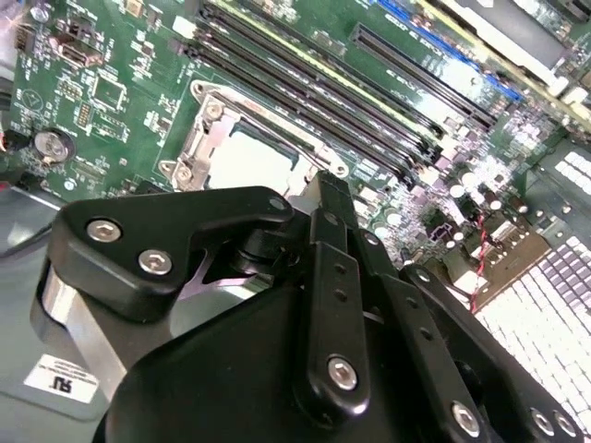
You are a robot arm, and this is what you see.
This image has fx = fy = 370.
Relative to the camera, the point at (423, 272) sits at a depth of 12.5 cm.
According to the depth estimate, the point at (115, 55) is 19.7 cm from the camera.
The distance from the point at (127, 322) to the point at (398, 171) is 17.8 cm.
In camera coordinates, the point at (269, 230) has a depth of 10.9 cm.
